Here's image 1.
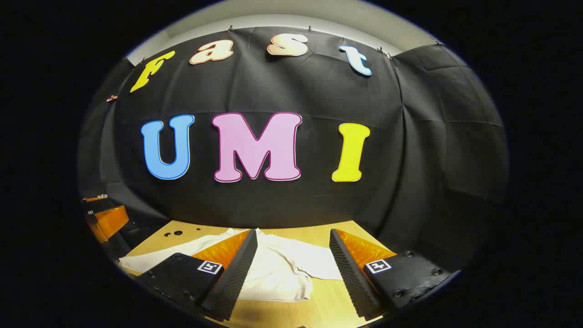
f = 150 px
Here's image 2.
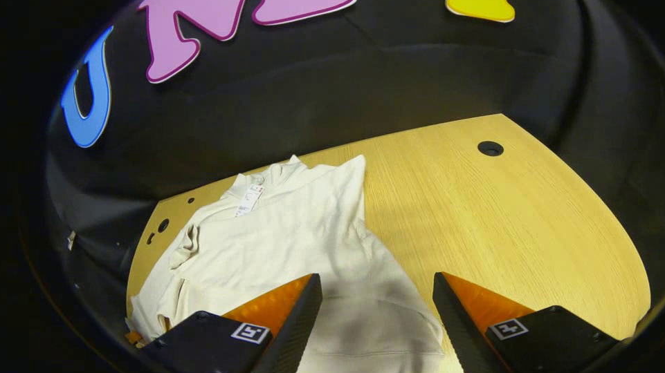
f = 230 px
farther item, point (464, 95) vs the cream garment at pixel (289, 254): point (464, 95)
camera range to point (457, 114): 17.3 inches
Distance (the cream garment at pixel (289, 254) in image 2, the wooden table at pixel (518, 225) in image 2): 13.0 inches
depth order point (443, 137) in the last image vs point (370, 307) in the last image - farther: point (443, 137) in the last image
